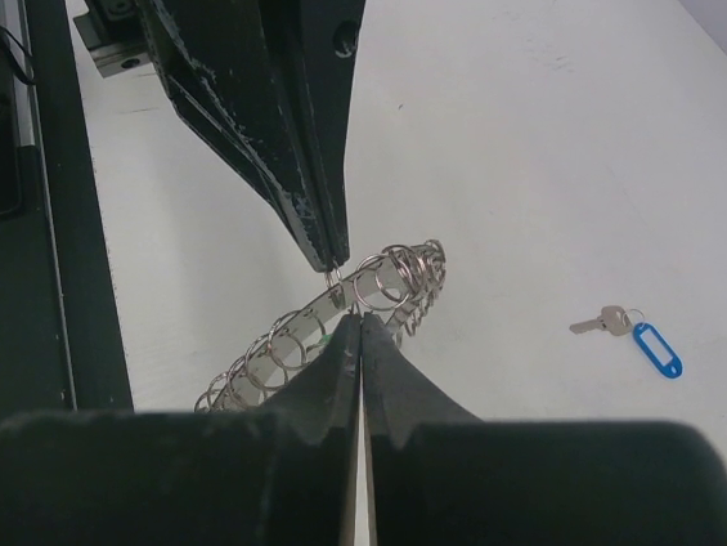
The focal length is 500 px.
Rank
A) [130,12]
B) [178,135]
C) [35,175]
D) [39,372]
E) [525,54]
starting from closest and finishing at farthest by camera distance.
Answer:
[130,12]
[39,372]
[35,175]
[178,135]
[525,54]

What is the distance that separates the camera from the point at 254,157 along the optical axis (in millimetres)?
139

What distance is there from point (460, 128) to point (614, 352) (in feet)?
0.781

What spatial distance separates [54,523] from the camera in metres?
0.030

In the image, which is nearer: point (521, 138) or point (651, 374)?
point (651, 374)

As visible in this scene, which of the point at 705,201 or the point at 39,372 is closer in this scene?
the point at 39,372

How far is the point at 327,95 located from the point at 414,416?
0.296 feet

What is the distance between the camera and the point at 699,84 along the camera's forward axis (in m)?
0.557

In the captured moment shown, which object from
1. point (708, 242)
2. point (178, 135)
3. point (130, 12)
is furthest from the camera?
point (708, 242)

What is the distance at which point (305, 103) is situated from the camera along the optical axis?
0.432 ft

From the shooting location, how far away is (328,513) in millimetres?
55

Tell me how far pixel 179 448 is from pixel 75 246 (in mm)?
391

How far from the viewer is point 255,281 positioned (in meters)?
0.372

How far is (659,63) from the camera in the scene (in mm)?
563

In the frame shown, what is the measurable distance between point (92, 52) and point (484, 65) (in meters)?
0.446

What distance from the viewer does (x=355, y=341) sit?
0.122 meters

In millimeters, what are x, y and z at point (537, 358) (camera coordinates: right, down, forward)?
(131, 64, 377)

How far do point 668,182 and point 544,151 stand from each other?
126 mm

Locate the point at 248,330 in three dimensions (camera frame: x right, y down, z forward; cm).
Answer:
(-8.1, 4.0, 35.5)

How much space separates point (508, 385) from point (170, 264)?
263mm

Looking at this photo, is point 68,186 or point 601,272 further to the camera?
point 601,272

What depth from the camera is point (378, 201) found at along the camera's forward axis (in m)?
0.420

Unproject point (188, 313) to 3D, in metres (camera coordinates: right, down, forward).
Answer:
(-0.123, 0.029, 0.354)
